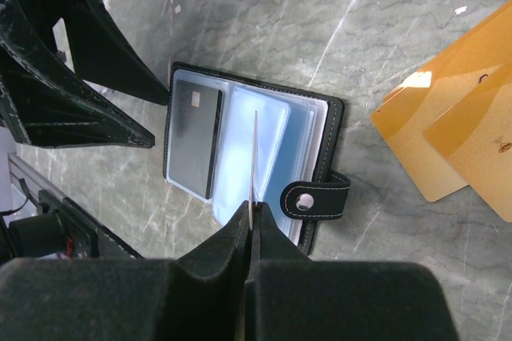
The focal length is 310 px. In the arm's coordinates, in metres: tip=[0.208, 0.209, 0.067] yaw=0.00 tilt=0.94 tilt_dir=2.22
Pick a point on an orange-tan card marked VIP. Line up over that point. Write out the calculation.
Orange-tan card marked VIP: at (497, 134)
Where the gripper would land: (318, 186)
Gap right in the picture ≈ 0.088 m
Gap up in the picture ≈ 0.036 m
Picture right, in the arm's axes = (cos(yaw), sin(yaw)) = (cos(0.00), sin(0.00)) = (1.000, 0.000)
Picture up, in the arm's axes = (-sin(yaw), cos(yaw)) = (0.000, 1.000)
Move = gap right × picture right + gap up × picture up = 0.088 × (1.000, 0.000) + 0.036 × (0.000, 1.000) = (0.088, 0.036) m
Target = tip + move = (0.208, 0.209) + (0.088, 0.036) = (0.296, 0.245) m
Distance to move = √(0.088² + 0.036²) = 0.095 m
Lined up to begin with (within 0.02 m)? 0.095 ≥ 0.02, so no
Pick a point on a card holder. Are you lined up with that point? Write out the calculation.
Card holder: at (302, 190)
Where the gripper would land: (318, 186)
Gap right in the picture ≈ 0.012 m, after correcting for the viewing angle (in raw pixels, the point is left of the landing spot)
Gap up in the picture ≈ 0.007 m
Picture right, in the arm's axes = (cos(yaw), sin(yaw)) = (cos(0.00), sin(0.00)) = (1.000, 0.000)
Picture up, in the arm's axes = (-sin(yaw), cos(yaw)) = (0.000, 1.000)
Move = gap right × picture right + gap up × picture up = 0.012 × (1.000, 0.000) + 0.007 × (0.000, 1.000) = (0.012, 0.007) m
Target = tip + move = (0.208, 0.209) + (0.012, 0.007) = (0.220, 0.216) m
Distance to move = √(0.012² + 0.007²) = 0.014 m
Lined up (within 0.02 m)? 0.014 < 0.02, so yes
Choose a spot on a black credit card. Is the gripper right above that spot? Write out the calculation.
Black credit card: at (195, 99)
Where the gripper would land: (318, 186)
Gap right in the picture ≈ -0.098 m
Gap up in the picture ≈ 0.056 m
Picture right, in the arm's axes = (cos(yaw), sin(yaw)) = (cos(0.00), sin(0.00)) = (1.000, 0.000)
Picture up, in the arm's axes = (-sin(yaw), cos(yaw)) = (0.000, 1.000)
Move = gap right × picture right + gap up × picture up = -0.098 × (1.000, 0.000) + 0.056 × (0.000, 1.000) = (-0.098, 0.056) m
Target = tip + move = (0.208, 0.209) + (-0.098, 0.056) = (0.110, 0.265) m
Distance to move = √((-0.098)² + 0.056²) = 0.113 m
Lined up (within 0.02 m)? 0.113 ≥ 0.02, so no
